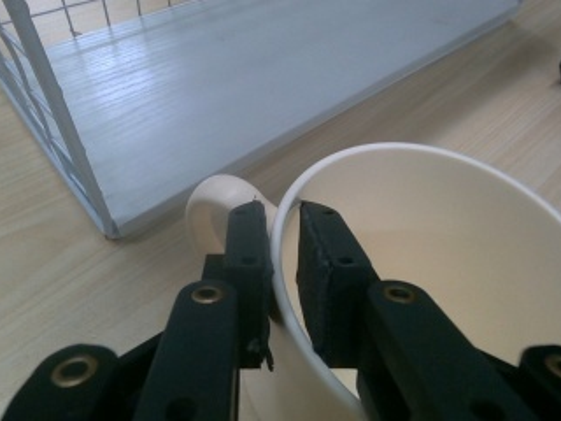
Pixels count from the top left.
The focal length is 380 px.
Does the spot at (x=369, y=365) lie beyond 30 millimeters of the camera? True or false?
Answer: true
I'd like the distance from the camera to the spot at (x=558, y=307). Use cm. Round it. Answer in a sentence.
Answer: The distance from the camera to the spot at (x=558, y=307) is 13 centimeters.
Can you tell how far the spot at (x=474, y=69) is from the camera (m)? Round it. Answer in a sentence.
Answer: The estimated depth of the spot at (x=474, y=69) from the camera is 0.32 meters.
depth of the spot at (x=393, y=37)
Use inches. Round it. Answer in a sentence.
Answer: Seen from the camera, the spot at (x=393, y=37) lies at a depth of 12 inches.
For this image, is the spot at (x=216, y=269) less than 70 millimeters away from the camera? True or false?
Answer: false
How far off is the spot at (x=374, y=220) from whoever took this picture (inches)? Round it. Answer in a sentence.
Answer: The range from the camera to the spot at (x=374, y=220) is 7 inches.
